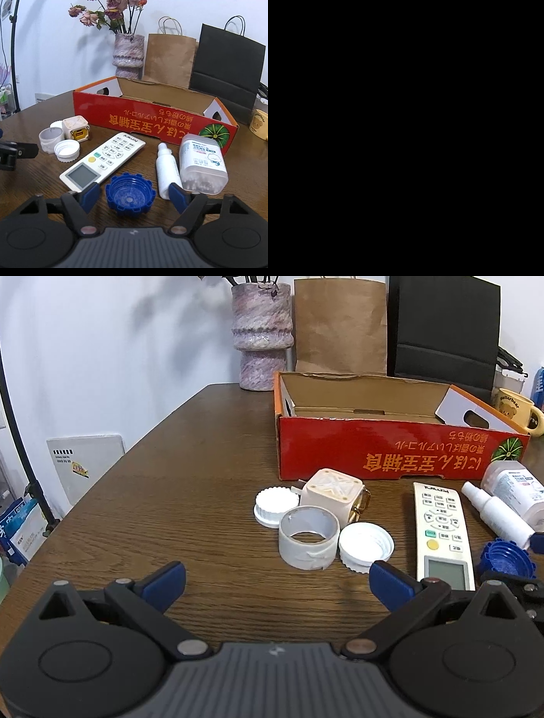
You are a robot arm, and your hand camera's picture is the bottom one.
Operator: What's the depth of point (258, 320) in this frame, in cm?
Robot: Looks like 50.0cm.
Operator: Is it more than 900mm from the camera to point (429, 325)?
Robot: no
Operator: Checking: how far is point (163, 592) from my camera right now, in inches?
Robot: It's about 4.4in away.
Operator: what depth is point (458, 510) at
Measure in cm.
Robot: Roughly 21.8cm from the viewpoint.
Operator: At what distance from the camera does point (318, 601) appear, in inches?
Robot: Approximately 7.2in.
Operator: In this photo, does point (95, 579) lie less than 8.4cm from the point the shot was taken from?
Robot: no
